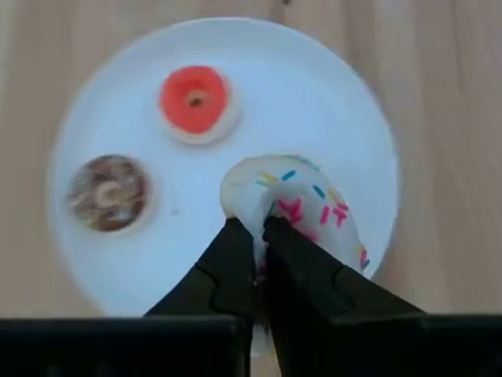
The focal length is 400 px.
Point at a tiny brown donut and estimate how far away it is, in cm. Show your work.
Pixel: (108, 194)
Opposite edges: (82, 221), (138, 164)
Apparent span = √((138 − 82)² + (221 − 164)²) = 80 px
True span ≈ 4.6 cm
Distance = focal length × true span / apparent span = 400 × 4.6 / 80 = 23.0 cm
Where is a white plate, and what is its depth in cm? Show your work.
Pixel: (311, 116)
Opposite edges: (49, 187), (390, 130)
Apparent span = √((390 − 49)² + (187 − 130)²) = 346 px
True span ≈ 20.5 cm
Distance = focal length × true span / apparent span = 400 × 20.5 / 346 = 23.7 cm
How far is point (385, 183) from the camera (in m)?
0.228
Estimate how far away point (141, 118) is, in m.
0.263
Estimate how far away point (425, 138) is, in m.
0.251
